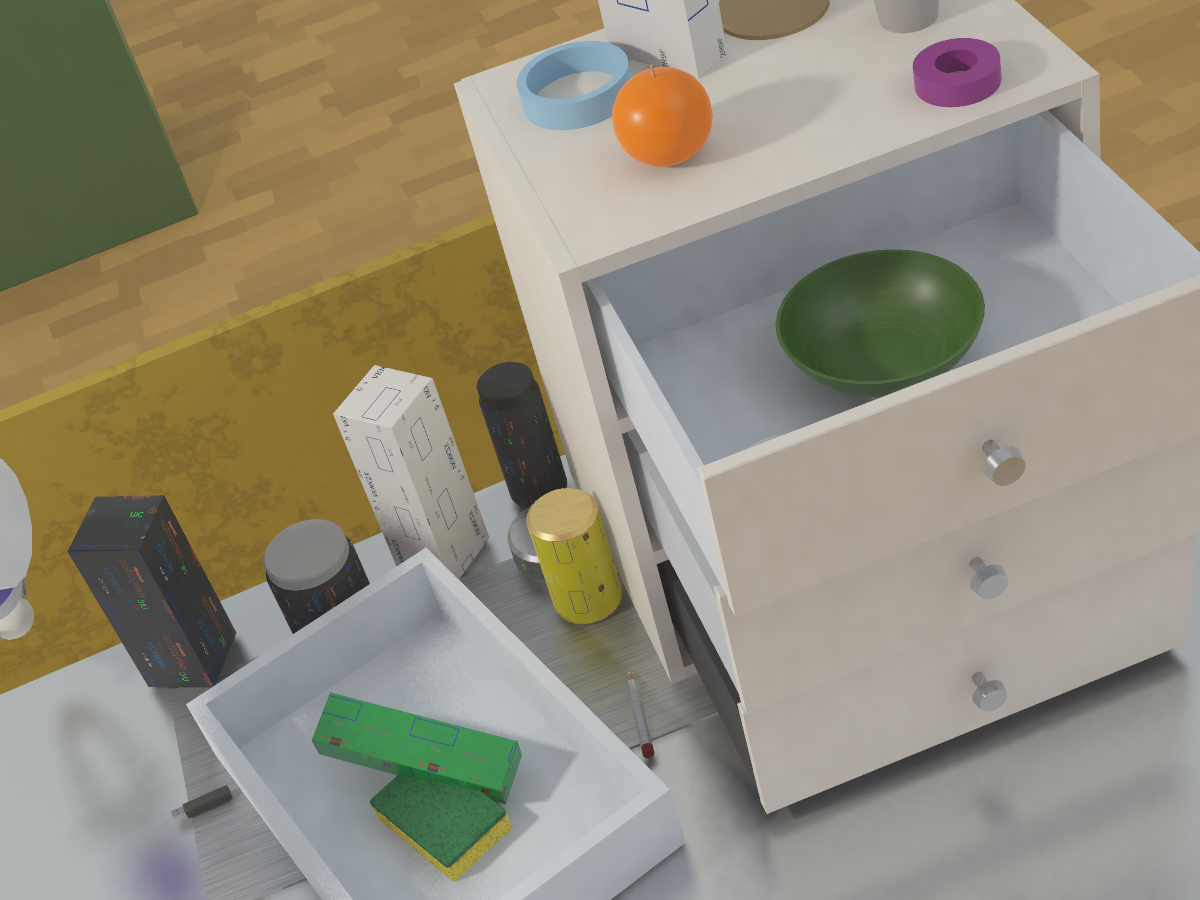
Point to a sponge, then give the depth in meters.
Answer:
(441, 821), 1.478 meters

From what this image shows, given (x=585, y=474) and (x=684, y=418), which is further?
(x=585, y=474)

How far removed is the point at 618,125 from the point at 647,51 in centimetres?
15.4

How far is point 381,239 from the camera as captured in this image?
3.505 metres

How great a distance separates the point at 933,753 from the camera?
57.77 inches

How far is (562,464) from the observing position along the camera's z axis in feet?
5.818

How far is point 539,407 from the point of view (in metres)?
1.700

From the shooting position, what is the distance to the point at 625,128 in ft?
4.245

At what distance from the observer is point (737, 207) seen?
1.273 m

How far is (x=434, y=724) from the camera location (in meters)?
1.510

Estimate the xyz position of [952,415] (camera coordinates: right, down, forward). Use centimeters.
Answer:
(22.8, -2.2, 113.8)

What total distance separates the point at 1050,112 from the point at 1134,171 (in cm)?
192.0

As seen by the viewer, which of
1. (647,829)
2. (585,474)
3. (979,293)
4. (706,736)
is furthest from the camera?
(585,474)

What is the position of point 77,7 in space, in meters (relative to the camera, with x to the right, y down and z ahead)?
(-0.995, -0.842, 3.354)

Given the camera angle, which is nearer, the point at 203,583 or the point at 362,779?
the point at 362,779

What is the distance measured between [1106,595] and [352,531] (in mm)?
1035

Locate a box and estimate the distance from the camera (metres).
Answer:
(153, 590), 1.590 metres

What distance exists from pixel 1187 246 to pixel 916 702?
0.422 m

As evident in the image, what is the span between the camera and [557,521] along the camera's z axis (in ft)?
5.171
